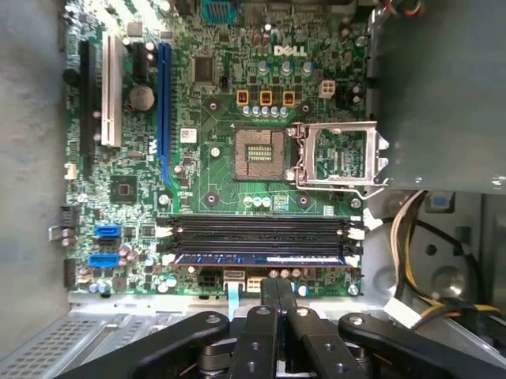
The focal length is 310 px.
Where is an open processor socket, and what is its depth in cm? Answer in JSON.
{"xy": [261, 152], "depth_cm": 25.5}
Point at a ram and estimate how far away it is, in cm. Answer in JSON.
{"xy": [261, 257], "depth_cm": 24.4}
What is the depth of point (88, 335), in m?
0.229
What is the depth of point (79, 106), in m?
0.251
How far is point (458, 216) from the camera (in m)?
0.269
